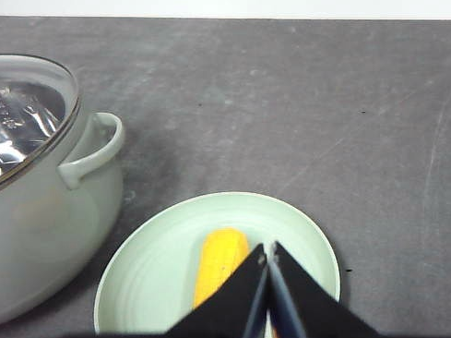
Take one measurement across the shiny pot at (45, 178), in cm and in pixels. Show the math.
Real size ≈ 21.9 cm
Edge pixels: (45, 60), (45, 297)
Size in the image = 297 − 60 = 237 px
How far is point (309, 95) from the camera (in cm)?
58.4
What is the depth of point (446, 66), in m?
0.610
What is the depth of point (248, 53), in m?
0.688
